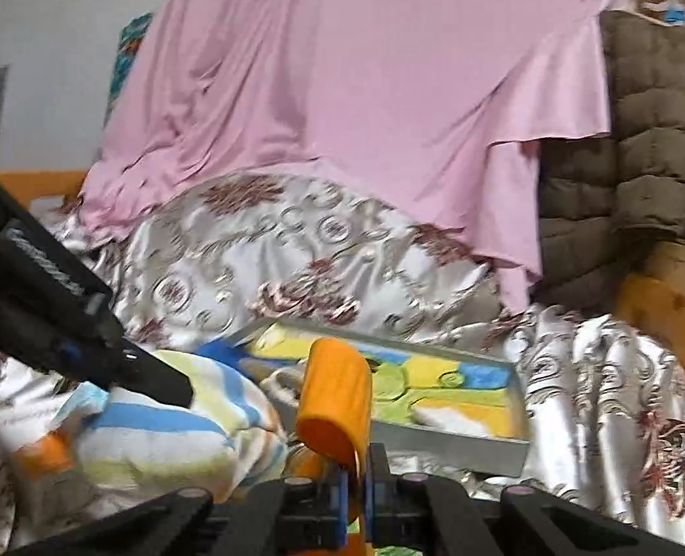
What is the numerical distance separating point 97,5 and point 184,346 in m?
1.337

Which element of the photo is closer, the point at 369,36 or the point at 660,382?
the point at 660,382

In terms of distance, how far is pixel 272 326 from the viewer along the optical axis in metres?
0.694

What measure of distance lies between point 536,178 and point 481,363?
1.499ft

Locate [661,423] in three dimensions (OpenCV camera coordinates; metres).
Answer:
(0.302, 0.128, 0.370)

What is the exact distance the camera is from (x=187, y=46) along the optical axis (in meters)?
1.202

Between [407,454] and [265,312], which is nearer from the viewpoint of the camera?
[407,454]

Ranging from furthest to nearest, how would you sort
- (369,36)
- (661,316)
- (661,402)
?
1. (369,36)
2. (661,316)
3. (661,402)

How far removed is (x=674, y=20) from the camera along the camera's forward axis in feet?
3.581

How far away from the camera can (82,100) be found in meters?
1.305

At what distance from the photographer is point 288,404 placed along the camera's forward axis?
0.418 m

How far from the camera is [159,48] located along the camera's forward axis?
3.903 ft

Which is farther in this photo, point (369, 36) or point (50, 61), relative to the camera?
point (50, 61)

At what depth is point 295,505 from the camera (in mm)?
90

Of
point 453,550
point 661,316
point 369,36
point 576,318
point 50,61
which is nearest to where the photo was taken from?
point 453,550

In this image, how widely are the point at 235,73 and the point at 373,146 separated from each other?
0.419 metres

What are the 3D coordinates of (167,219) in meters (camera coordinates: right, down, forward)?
(-0.305, -0.109, 0.812)

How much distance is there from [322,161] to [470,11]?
0.624m

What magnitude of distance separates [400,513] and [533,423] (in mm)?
432

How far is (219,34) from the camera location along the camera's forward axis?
1.202 meters

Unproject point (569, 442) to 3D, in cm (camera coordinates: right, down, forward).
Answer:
(22.3, 15.6, 41.9)

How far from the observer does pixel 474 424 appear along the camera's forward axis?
1.520 feet

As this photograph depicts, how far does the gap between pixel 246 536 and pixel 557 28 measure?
117.0 centimetres
